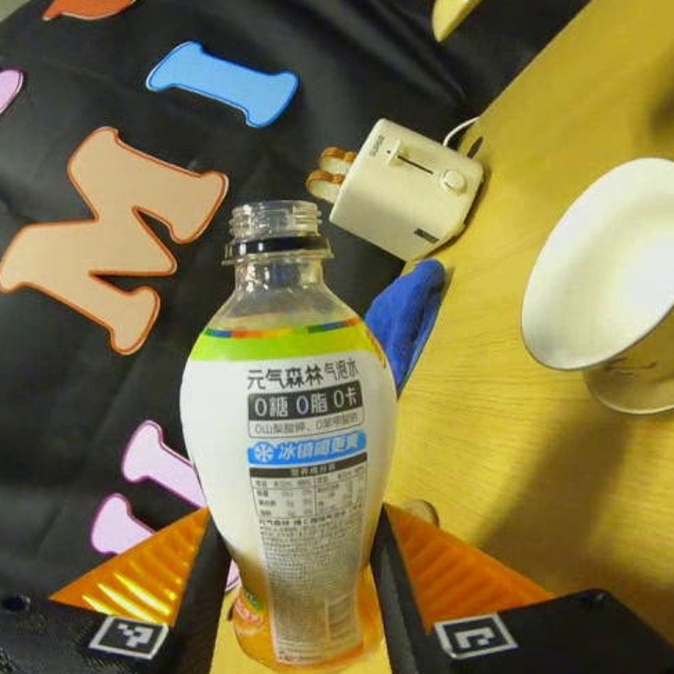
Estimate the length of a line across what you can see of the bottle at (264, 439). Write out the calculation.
Physical span ≈ 4.9 cm
Edge pixels: (185, 439), (394, 439)
Span in the image = 394 − 185 = 209 px
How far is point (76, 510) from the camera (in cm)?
59.2
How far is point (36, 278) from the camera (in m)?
0.63
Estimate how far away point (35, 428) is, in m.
0.60
